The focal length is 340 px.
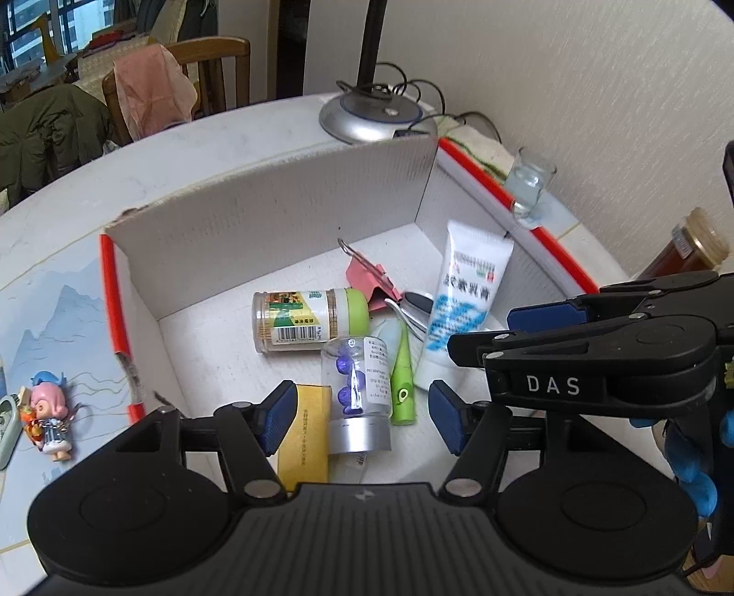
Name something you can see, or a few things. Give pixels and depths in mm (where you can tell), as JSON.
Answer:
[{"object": "white cardboard box", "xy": [275, 220], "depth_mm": 253}, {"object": "green-capped jar", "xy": [308, 320], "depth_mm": 227}, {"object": "green pen", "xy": [402, 389], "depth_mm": 238}, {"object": "yellow box", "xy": [305, 440], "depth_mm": 194}, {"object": "brown jar", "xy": [683, 252]}, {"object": "silver cap", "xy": [359, 435], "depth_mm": 177}]

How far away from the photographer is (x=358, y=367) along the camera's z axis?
0.194m

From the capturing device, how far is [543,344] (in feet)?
0.373

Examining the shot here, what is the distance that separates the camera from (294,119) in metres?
0.460

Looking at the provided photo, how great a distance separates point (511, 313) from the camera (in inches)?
8.05

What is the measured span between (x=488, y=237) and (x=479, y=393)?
0.122m

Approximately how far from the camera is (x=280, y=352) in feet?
0.840

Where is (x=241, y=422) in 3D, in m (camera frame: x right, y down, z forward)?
(-0.034, 0.033, 0.088)

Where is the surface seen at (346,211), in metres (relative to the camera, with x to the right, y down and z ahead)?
(-0.015, -0.081, 0.289)

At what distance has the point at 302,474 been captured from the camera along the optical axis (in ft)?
0.598

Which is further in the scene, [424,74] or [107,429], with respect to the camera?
[424,74]

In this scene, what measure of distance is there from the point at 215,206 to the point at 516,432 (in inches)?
8.51

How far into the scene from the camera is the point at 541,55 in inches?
15.14

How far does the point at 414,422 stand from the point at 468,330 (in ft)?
0.249

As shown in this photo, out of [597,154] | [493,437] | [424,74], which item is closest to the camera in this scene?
[493,437]

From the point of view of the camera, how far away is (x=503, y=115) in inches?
19.98

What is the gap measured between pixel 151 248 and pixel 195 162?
0.786 ft
